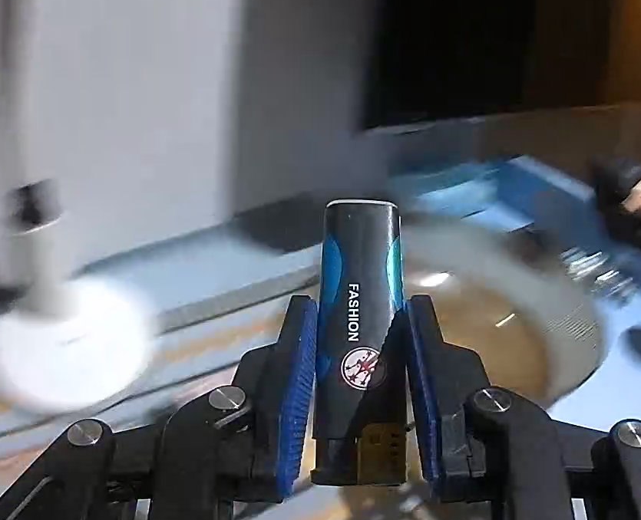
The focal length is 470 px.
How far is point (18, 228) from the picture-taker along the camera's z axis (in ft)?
1.06

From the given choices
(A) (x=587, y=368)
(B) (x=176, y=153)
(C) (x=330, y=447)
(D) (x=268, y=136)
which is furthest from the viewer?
(D) (x=268, y=136)

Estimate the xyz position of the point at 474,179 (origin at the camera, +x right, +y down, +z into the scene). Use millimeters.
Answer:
(215, -109, 628)

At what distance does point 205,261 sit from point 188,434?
44.1cm

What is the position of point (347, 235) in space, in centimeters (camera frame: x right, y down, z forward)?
(0.7, -0.7, 13.1)

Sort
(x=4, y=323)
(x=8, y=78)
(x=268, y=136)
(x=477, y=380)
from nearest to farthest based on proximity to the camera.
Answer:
(x=477, y=380), (x=8, y=78), (x=4, y=323), (x=268, y=136)

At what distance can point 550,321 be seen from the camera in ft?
1.48

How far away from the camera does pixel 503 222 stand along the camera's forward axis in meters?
0.65

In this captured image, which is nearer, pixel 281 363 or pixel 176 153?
pixel 281 363

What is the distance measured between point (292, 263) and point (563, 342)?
0.30 metres

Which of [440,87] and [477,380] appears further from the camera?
[440,87]

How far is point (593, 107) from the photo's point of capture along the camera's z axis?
2.249ft

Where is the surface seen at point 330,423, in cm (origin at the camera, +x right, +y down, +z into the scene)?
(0.2, 4.0, 11.1)

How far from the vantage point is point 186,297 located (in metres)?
0.46

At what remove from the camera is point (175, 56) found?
0.39 metres

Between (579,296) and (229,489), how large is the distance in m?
0.44

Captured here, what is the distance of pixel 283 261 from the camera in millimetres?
523

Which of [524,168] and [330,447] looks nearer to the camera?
[330,447]

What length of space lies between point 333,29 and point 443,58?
0.12 m

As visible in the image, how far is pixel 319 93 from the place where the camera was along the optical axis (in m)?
0.50

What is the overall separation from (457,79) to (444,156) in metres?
0.23

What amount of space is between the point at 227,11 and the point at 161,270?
10.63 inches

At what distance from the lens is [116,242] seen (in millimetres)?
463
